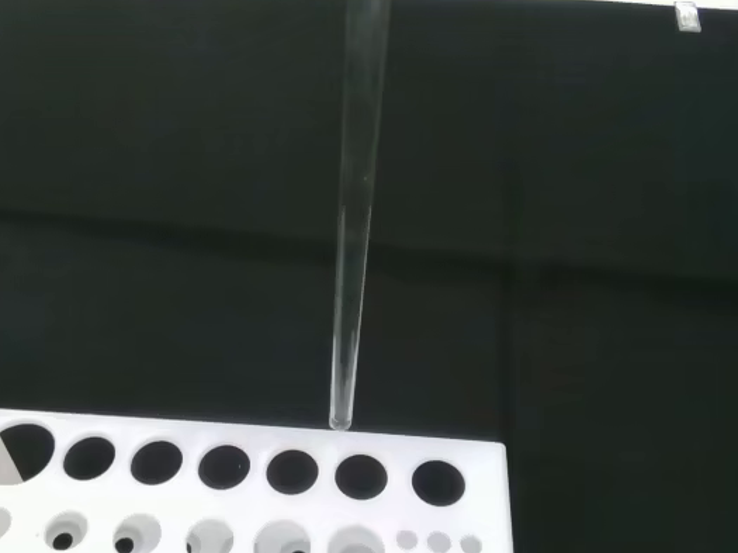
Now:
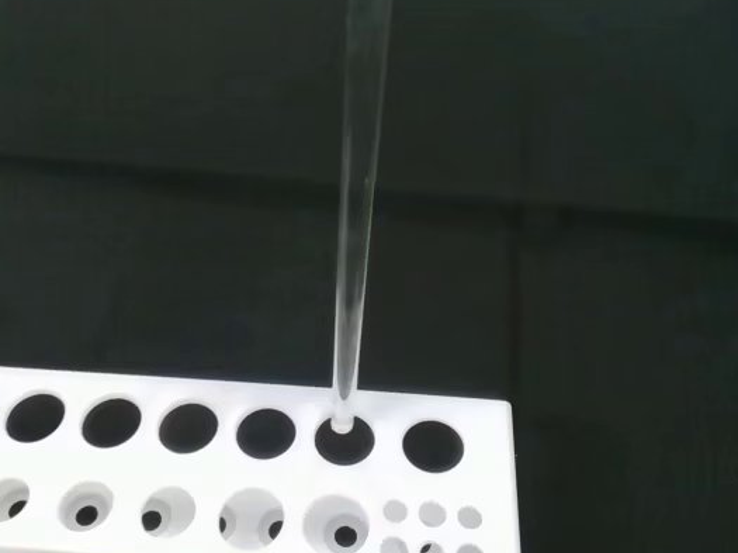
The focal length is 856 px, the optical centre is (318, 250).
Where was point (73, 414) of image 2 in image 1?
[122, 455]
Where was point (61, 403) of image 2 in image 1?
[111, 445]
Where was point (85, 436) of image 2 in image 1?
[133, 475]
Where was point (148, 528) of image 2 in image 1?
out of view
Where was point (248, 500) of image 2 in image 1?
[275, 531]
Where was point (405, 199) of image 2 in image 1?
[405, 254]
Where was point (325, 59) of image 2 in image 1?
[329, 123]
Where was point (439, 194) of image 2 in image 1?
[435, 250]
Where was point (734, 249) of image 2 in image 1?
[702, 302]
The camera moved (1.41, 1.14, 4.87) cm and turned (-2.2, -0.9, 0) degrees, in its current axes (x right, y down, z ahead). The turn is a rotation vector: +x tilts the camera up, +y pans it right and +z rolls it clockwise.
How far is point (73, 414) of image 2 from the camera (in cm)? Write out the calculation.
Same point in image 1: (122, 455)
Lens distortion: small
With the camera's turn undone = (122, 455) rotated by (2.2, 0.9, 0) degrees = (138, 420)
Disparity in x = 138 − 73 = 65 px
Pixels from centre = 138 − 318 = -180 px
Depth = (focal length × move right − pixels from centre × move ahead) / disparity = (856 × 1.41 − (-180) × 4.87) / 65 = (1206.96 − (-876.6)) / 65 = 2083.56 / 65 = 32.1 cm
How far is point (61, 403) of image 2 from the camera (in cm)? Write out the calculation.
Same point in image 1: (111, 445)
Lens distortion: small
With the camera's turn undone = (111, 445) rotated by (2.2, 0.9, 0) degrees = (127, 410)
Disparity in x = 127 − 61 = 66 px
Pixels from centre = 127 − 318 = -191 px
Depth = (focal length × move right − pixels from centre × move ahead) / disparity = (856 × 1.41 − (-191) × 4.87) / 66 = (1206.96 − (-930.17)) / 66 = 2137.13 / 66 = 32.4 cm
